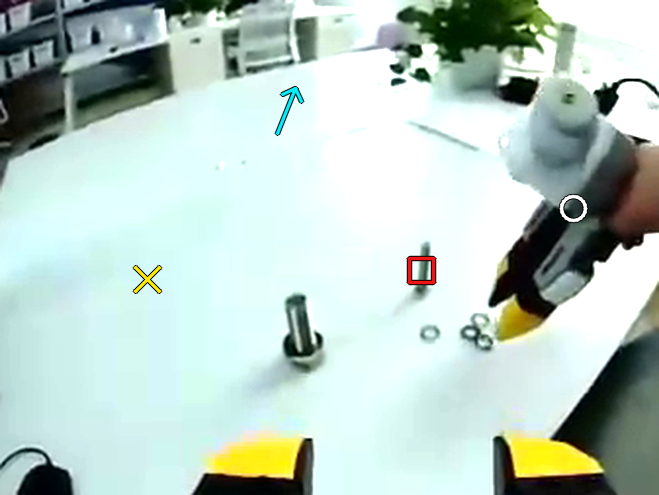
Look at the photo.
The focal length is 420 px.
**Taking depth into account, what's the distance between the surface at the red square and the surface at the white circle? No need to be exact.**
The distance is about 7 inches.

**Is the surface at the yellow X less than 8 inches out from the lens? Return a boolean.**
False

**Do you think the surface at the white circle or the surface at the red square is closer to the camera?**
The surface at the white circle is closer to the camera.

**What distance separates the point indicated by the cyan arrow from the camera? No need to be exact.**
About 40 inches.

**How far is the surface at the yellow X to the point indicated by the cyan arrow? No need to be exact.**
29 inches or so.

